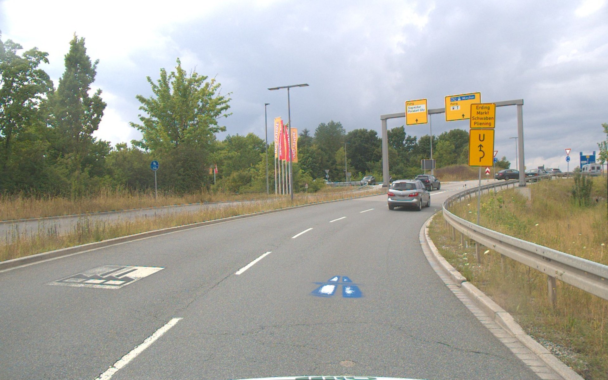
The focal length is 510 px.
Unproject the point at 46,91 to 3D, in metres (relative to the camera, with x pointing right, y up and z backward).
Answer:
(-13.32, 4.60, -25.92)

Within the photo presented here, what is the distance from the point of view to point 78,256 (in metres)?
10.1

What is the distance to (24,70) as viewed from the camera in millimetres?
24630

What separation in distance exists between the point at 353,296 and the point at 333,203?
25125mm

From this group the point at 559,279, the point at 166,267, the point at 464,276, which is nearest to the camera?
the point at 559,279

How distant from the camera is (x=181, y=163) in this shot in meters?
36.7

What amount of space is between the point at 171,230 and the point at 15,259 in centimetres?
602

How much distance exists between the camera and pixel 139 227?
1557cm

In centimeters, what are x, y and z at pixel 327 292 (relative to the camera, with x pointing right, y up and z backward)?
(28, -146, -741)

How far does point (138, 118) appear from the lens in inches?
1609

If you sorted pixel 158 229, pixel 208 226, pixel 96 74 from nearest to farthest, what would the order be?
pixel 158 229 < pixel 208 226 < pixel 96 74

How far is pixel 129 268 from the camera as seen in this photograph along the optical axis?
29.9 feet

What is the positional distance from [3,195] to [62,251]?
763 inches

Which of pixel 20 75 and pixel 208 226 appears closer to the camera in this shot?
pixel 208 226

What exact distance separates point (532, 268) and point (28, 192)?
27.3 metres

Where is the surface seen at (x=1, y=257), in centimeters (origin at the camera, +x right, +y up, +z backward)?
(-570, -125, -948)

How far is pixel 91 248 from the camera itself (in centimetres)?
1126

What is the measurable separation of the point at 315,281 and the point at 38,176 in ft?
82.5

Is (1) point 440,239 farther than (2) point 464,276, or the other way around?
(1) point 440,239

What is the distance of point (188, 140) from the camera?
38733 millimetres

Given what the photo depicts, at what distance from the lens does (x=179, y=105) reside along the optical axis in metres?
38.3

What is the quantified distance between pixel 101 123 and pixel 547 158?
2021cm

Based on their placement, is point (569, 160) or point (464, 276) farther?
point (569, 160)
